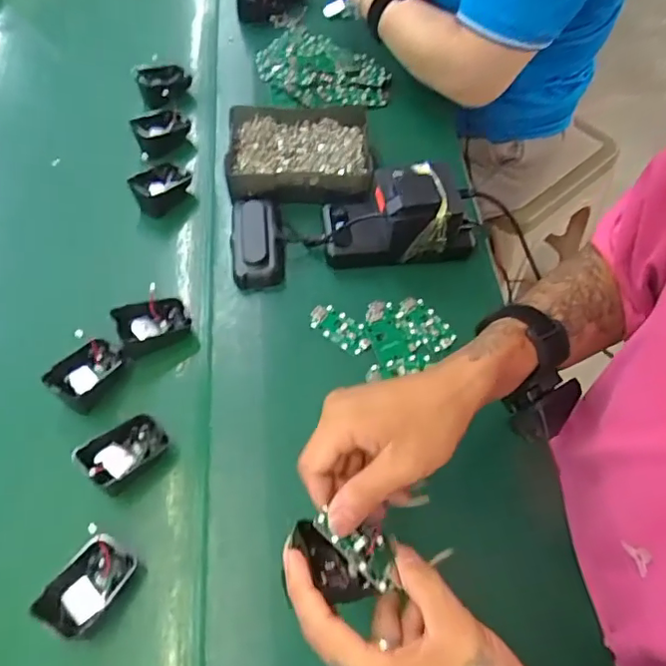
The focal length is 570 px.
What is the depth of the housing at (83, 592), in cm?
42.4
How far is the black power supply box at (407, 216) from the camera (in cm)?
57.9
